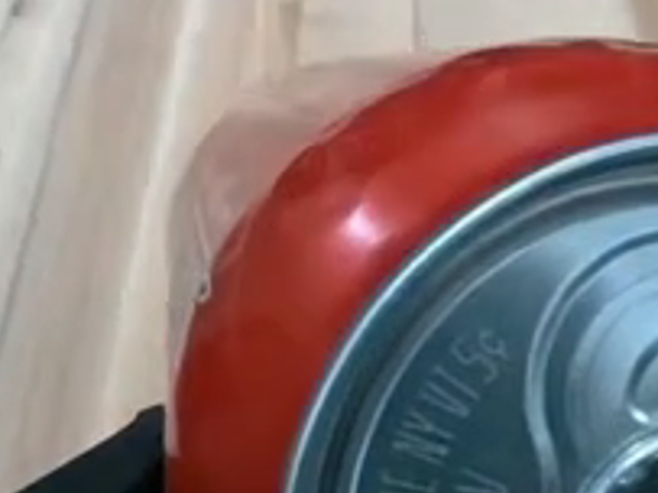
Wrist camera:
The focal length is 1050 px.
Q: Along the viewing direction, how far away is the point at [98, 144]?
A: 0.356 metres
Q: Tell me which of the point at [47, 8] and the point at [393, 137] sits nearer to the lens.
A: the point at [393, 137]
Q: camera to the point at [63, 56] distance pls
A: 0.377 metres
